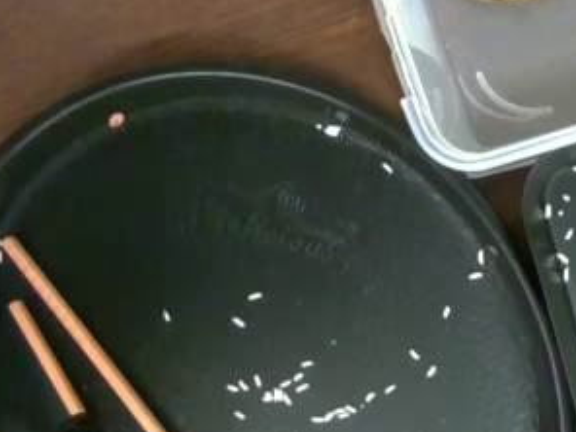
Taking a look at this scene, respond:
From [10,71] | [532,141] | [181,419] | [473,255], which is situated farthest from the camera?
[10,71]

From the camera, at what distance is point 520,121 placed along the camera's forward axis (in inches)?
10.94

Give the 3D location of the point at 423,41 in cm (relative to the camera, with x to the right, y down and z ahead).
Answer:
(6.4, -8.2, 29.0)

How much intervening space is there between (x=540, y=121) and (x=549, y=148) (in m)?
0.015

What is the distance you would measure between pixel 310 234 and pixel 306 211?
0.46 inches

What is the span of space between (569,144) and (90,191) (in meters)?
0.252

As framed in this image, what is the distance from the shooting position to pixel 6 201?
38.2 centimetres

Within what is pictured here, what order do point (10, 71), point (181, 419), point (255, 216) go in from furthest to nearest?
point (10, 71), point (181, 419), point (255, 216)

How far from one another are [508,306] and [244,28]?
0.629 ft

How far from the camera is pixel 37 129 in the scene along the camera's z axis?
0.359 m

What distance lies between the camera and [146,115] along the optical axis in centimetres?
34.9

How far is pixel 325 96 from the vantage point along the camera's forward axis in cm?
30.0

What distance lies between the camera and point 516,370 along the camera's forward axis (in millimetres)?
284

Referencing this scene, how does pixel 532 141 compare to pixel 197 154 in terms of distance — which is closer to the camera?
pixel 532 141

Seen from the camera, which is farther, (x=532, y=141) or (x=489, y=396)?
(x=489, y=396)

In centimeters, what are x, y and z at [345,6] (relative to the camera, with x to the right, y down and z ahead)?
(2.9, -10.3, 31.0)

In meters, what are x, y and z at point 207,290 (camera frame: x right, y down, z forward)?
(-0.040, 0.039, 0.344)

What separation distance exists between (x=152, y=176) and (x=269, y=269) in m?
0.081

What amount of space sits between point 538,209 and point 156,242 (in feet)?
0.652

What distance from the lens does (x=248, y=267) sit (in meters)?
0.334

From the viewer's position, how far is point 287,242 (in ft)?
1.065

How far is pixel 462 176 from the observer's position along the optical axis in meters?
0.283

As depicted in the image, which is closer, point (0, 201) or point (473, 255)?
point (473, 255)
